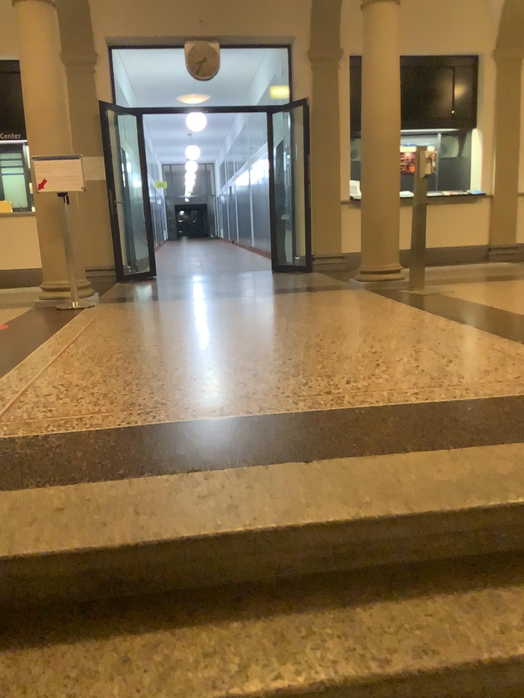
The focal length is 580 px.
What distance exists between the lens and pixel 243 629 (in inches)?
48.8

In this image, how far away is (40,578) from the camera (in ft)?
4.53

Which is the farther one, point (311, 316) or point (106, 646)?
point (311, 316)

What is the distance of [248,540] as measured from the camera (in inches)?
54.8

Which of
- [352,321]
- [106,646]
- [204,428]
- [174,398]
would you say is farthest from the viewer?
[352,321]

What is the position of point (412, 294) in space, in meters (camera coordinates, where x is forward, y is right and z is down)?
(4.97, 1.30, -0.40)

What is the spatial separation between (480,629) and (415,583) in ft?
0.60

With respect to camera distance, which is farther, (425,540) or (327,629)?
(425,540)

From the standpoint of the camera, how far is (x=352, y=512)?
142 cm

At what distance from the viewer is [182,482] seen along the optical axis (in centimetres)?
162

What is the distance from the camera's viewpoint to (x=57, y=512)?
1.48 metres

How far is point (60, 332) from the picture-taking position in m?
4.03

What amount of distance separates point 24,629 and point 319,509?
72cm

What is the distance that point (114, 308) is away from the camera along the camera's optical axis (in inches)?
196

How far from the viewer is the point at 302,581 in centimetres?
140

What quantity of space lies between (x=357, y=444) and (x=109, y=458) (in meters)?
0.78

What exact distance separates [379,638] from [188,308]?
3.74m

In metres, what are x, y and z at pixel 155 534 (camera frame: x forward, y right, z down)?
(1.36, -0.25, 0.46)

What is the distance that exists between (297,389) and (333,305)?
2273mm

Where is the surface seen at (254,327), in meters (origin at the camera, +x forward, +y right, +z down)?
(3.88, -0.05, -0.09)

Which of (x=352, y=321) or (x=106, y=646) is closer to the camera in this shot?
(x=106, y=646)

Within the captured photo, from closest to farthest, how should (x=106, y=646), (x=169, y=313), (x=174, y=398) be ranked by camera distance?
1. (x=106, y=646)
2. (x=174, y=398)
3. (x=169, y=313)

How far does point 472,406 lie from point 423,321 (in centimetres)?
175
